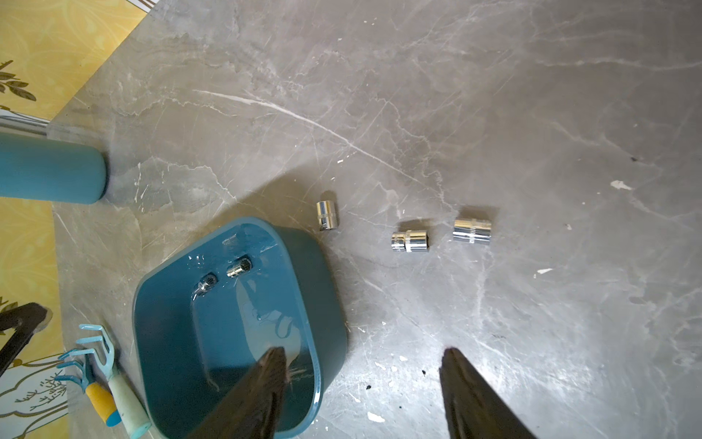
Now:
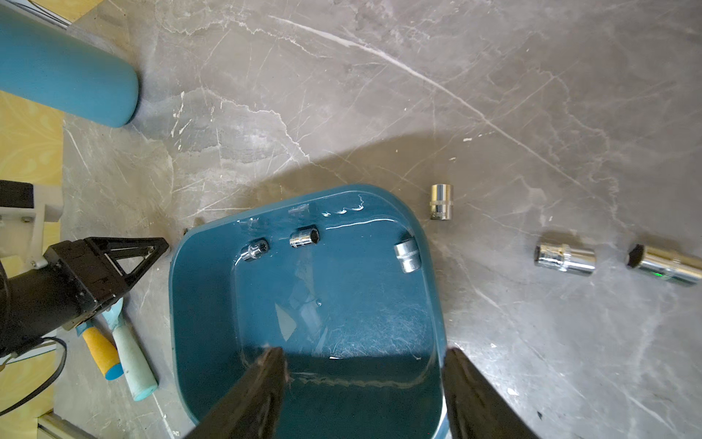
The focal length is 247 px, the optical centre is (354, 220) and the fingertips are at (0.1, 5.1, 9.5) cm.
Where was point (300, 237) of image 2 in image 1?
[234, 267]
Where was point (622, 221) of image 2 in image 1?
[448, 203]
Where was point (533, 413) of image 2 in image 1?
[419, 372]
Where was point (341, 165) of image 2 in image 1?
[259, 199]
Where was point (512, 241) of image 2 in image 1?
[382, 235]
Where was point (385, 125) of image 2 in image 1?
[284, 161]
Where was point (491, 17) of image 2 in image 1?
[340, 64]
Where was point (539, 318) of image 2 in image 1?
[410, 292]
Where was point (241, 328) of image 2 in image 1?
[205, 354]
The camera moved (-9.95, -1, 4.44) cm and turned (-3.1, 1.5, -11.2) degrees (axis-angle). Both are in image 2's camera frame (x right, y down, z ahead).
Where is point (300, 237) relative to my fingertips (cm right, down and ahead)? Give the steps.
Match in image 1: (234, 267)
Lens distortion: small
With the camera's turn undone = (234, 267) rotated by (3.1, -1.5, 11.2) degrees = (221, 229)
Parallax in x = 221 - 300 = -79 px
Pixels from centre = 221 - 354 = -133 px
Depth = (focal length * move right - pixels from centre * move ahead) / parallax = (247 * (-9.95) - (-133) * 4.44) / (-79) = (-2457.65 - (-590.52)) / (-79) = -1867.13 / (-79) = 23.6 cm
Right of the camera ≈ -5.3 cm
Down from the camera ≈ 1.5 cm
From the fingertips = (right, down, depth) - fingertips = (-5.3, 1.5, 23.6) - (0.1, 5.1, 9.5) = (-5.4, -3.6, 14.1) cm
If I closed now, would that point be between the fingertips? no
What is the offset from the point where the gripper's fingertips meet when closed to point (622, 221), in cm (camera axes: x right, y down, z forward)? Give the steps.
Match in image 1: (448, 203)
Lens distortion: small
With the camera's turn undone = (448, 203) rotated by (3.1, -1.5, 11.2) degrees = (444, 208)
Parallax in x = 444 - 622 = -178 px
Pixels from centre = 444 - 354 = 90 px
Depth = (focal length * move right - pixels from centre * move ahead) / parallax = (247 * (-9.95) - 90 * 4.44) / (-178) = (-2457.65 - 399.6) / (-178) = -2857.25 / (-178) = 16.1 cm
Right of the camera = (x - centre x) * depth / focal length = (622 - 354) * 16.1 / 247 = 17.5 cm
Down from the camera = (y - centre y) * depth / focal length = (221 - 220) * 16.1 / 247 = 0.1 cm
From the fingertips = (right, down, depth) - fingertips = (17.5, 0.1, 16.1) - (0.1, 5.1, 9.5) = (17.4, -5.0, 6.6) cm
If I closed now, would that point be between the fingertips? no
